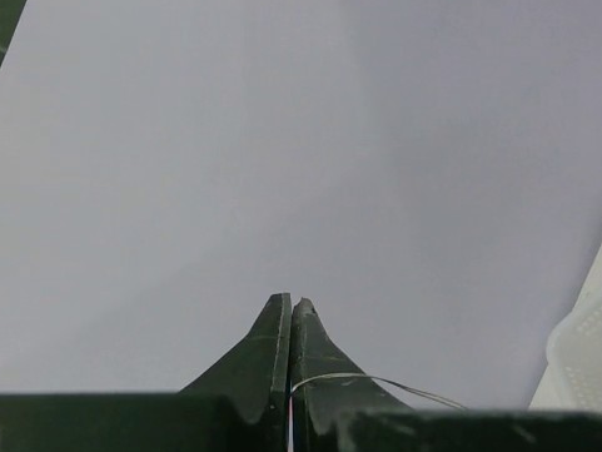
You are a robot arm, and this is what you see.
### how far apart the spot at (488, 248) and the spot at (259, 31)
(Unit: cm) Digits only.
48.2

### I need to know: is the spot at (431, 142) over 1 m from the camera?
no

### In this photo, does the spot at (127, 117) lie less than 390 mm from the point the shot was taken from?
no

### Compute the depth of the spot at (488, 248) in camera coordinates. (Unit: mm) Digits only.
783

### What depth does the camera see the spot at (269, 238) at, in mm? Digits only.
726

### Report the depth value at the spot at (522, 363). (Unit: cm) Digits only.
80.4

